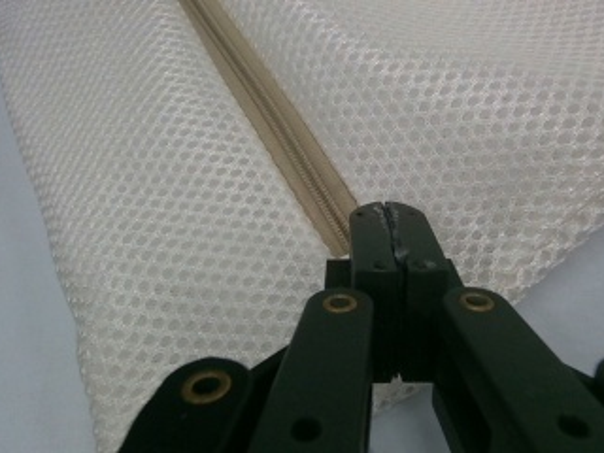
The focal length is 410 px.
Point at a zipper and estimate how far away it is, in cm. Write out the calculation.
Position in the image: (272, 114)
Edges: (256, 131), (293, 108)
Size in the image = sqrt((293 - 256)^2 + (131 - 108)^2) = 44 px
Actual size: about 1.4 cm
Distance from the camera = focal length * actual size / size in the image = 410 * 1.4 / 44 = 13.0 cm
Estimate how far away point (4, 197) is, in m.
0.161
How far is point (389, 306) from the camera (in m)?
0.076
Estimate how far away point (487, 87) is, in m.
0.106
